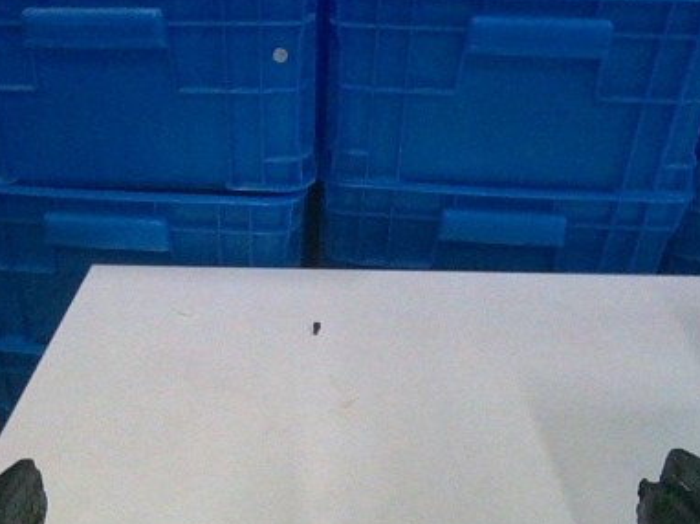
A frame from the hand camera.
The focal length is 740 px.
Tell me which of the spot at 334,202 and the spot at 268,32 sits nearer to the lens.
the spot at 268,32
If you measured from the camera, how much farther would the spot at 2,57 be than the spot at 218,497, in inches?
6.1 inches
What depth would a depth sensor at the camera report for the spot at 589,422, in inches?
17.8 inches
Give me the depth of the spot at 330,103. Use inches.
24.1 inches
please estimate depth for the spot at 239,0
Use inches.
20.5 inches
Taking depth into account, what's the distance between the spot at 218,497 and the spot at 2,57, in inches?
14.5 inches
